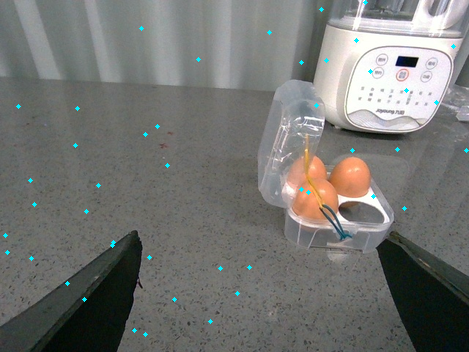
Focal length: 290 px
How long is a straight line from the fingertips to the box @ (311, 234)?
17 centimeters

